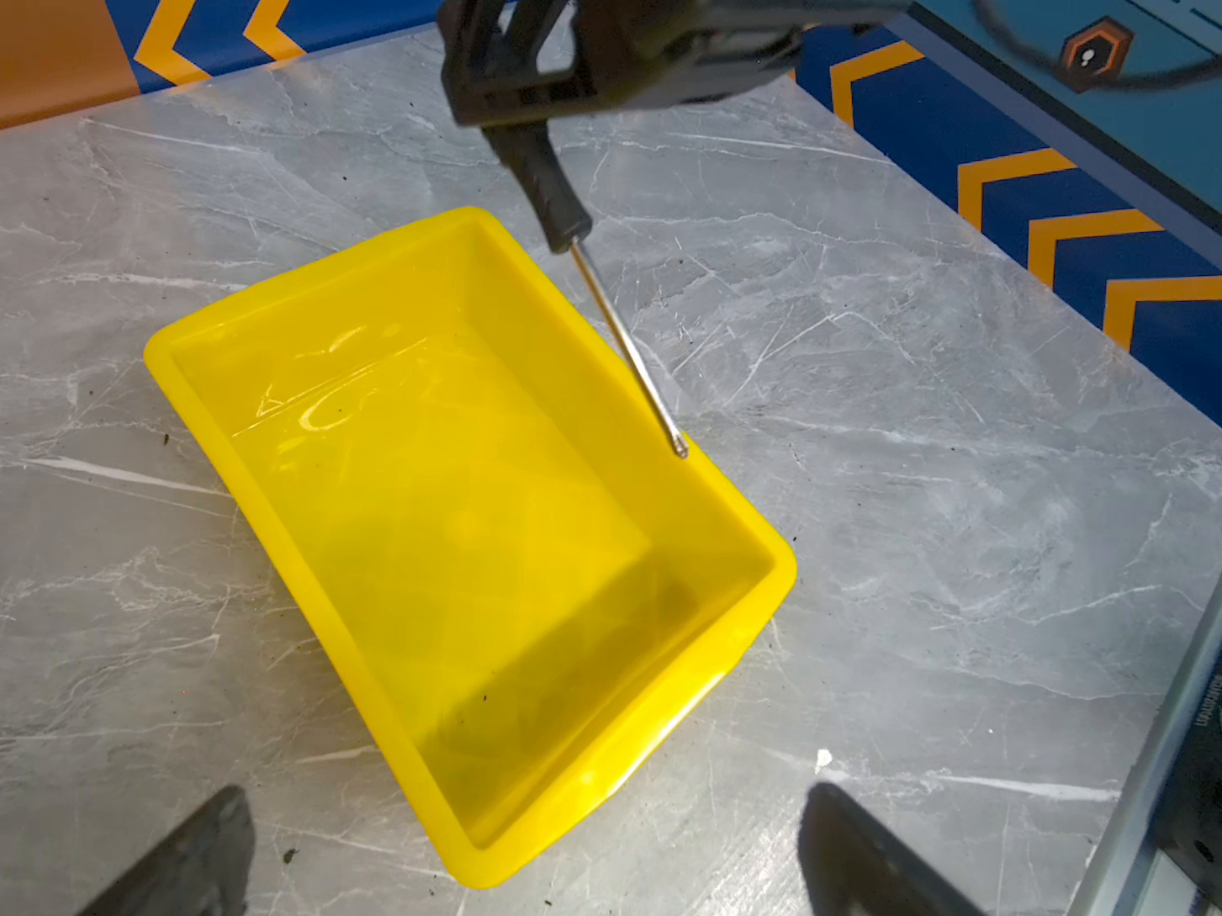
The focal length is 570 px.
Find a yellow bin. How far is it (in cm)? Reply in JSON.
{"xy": [536, 579], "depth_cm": 29.2}
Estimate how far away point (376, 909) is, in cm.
22.5
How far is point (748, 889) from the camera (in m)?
0.251
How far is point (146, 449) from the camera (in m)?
0.290
